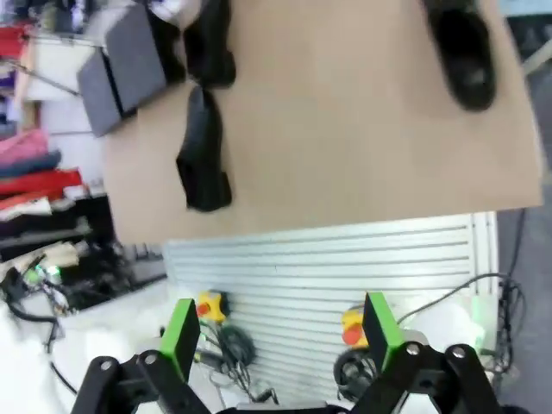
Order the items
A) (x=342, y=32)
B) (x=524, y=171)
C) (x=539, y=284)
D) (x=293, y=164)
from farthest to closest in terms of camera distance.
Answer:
(x=539, y=284)
(x=293, y=164)
(x=342, y=32)
(x=524, y=171)

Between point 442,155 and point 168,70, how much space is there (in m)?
0.600

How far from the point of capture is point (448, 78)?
319mm

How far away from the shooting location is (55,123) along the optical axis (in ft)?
12.999

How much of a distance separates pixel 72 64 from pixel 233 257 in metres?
3.056

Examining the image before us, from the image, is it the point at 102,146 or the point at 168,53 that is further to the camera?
the point at 102,146

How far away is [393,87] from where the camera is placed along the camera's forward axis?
1.419ft

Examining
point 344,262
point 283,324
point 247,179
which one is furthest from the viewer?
point 283,324

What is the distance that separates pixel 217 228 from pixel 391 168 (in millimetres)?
415

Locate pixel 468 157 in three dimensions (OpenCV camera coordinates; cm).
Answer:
(27.8, -7.7, 38.6)

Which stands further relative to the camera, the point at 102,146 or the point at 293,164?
the point at 102,146

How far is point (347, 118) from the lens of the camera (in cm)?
48.9

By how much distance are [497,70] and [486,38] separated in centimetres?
7.9

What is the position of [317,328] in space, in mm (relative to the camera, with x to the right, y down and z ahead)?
(110, 300, 761)

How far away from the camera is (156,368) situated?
3.46 inches

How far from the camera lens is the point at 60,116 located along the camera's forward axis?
375.8 cm

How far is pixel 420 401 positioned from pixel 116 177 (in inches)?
44.29

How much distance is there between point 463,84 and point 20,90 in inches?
157.78

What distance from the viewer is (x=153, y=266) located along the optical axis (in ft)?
8.576

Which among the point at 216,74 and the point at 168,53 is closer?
the point at 216,74

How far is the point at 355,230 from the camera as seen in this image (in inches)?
26.01

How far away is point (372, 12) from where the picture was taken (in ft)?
1.386

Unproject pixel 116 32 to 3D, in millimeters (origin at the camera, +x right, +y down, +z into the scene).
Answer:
(-426, -480, 669)
